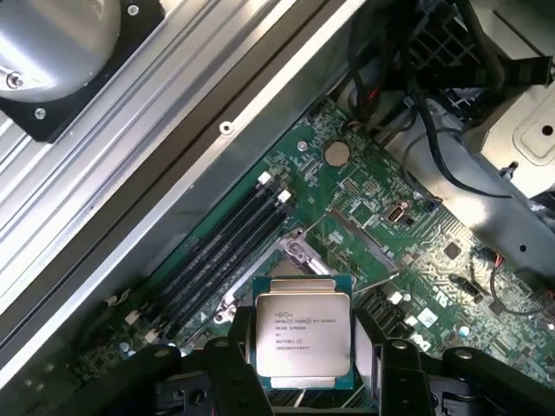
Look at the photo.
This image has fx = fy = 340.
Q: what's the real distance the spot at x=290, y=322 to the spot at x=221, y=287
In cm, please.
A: The distance of the spot at x=290, y=322 from the spot at x=221, y=287 is about 15.0 cm.
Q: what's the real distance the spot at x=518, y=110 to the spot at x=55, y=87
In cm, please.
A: The distance of the spot at x=518, y=110 from the spot at x=55, y=87 is about 33.7 cm.
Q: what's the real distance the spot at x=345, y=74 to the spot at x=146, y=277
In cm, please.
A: The distance of the spot at x=345, y=74 from the spot at x=146, y=277 is about 23.6 cm.
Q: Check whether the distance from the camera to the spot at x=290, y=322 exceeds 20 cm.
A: no
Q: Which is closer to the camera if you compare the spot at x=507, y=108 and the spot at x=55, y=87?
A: Comparing the spot at x=507, y=108 and the spot at x=55, y=87, the smaller distance from the camera belongs to the spot at x=507, y=108.
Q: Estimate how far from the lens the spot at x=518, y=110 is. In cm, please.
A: The distance from the camera to the spot at x=518, y=110 is 19.2 cm.
